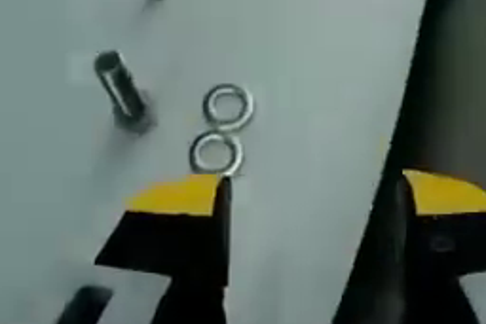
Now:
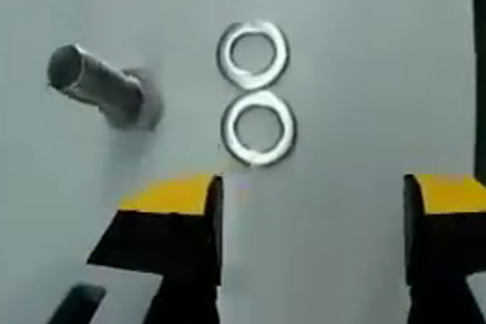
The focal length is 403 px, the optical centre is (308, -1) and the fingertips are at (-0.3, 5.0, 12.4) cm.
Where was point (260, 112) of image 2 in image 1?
[220, 145]
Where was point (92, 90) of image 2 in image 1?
[117, 85]
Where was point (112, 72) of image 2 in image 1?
[133, 84]
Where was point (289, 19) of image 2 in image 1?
[262, 88]
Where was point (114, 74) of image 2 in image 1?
[134, 86]
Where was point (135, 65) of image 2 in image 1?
[147, 88]
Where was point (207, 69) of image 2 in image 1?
[194, 108]
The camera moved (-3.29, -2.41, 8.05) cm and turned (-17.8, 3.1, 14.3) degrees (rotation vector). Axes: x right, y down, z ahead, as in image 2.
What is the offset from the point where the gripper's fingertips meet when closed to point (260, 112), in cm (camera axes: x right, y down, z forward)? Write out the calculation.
In image 1: (220, 145)
Lens distortion: too large to triangulate
Depth ≈ 18.9 cm
Right of the camera ≈ -2.3 cm
Down from the camera ≈ 5.5 cm
From the fingertips = (right, down, depth) - fingertips = (-2.3, 5.5, 18.9) - (-0.3, 5.0, 12.4) = (-2.0, 0.5, 6.5) cm
Is that point where the fingertips would close? no
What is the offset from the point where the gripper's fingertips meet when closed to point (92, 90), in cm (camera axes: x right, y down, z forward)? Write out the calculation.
In image 1: (117, 85)
Lens distortion: too large to triangulate
Depth ≈ 13.8 cm
Right of the camera ≈ -8.4 cm
Down from the camera ≈ 3.5 cm
From the fingertips = (right, down, depth) - fingertips = (-8.4, 3.5, 13.8) - (-0.3, 5.0, 12.4) = (-8.1, -1.5, 1.4) cm
Is that point where the fingertips would close? no
